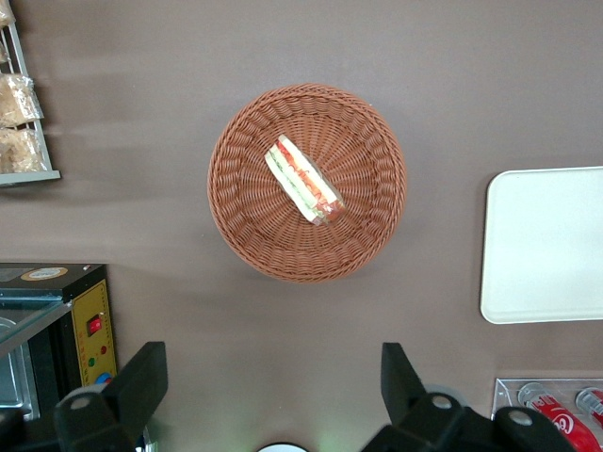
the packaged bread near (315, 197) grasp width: 2.1 inches
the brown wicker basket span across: 11.4 inches
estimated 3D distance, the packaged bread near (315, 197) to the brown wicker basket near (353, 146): 5.4 inches
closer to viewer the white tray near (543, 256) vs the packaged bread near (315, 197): the packaged bread
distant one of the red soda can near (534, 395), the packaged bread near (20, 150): the red soda can
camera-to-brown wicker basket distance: 22.2 inches
